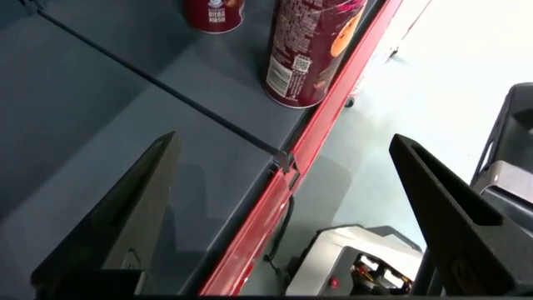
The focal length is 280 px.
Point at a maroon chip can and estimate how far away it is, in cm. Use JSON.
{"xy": [313, 30], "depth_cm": 18.4}
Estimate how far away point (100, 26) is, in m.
0.285
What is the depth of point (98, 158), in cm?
22.3
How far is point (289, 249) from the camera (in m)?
1.058
